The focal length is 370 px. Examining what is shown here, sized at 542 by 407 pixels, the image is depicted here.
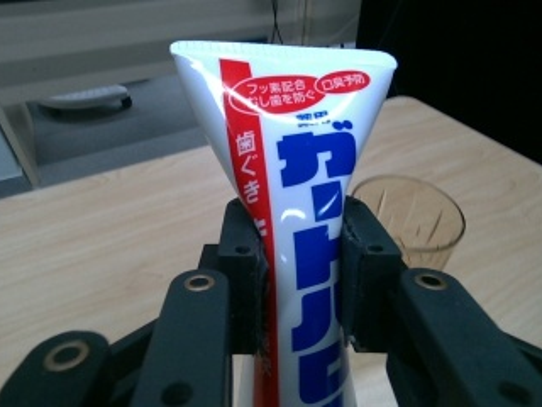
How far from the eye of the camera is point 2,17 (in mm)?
1042

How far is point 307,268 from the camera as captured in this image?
0.086m

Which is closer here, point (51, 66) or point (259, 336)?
point (259, 336)

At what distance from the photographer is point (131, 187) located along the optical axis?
0.424 m

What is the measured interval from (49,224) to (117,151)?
1278 mm

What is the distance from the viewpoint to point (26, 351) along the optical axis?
0.271 m

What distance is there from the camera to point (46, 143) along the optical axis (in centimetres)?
158.8

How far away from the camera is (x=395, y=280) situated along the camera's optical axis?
0.258ft

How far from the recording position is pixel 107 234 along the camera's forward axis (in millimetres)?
365

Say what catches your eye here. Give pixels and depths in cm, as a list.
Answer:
- tube [293,195]: 8.5 cm

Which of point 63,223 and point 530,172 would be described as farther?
point 530,172

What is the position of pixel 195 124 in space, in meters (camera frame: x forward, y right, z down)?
(1.743, -0.361, -0.376)

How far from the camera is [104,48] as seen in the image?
48.57 inches

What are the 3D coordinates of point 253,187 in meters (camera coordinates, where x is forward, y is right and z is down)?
(0.085, -0.004, -0.004)

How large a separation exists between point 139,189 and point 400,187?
28.6 centimetres

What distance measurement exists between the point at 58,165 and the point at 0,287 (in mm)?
1338

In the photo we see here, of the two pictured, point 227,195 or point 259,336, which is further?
point 227,195

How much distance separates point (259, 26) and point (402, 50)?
55.9 centimetres
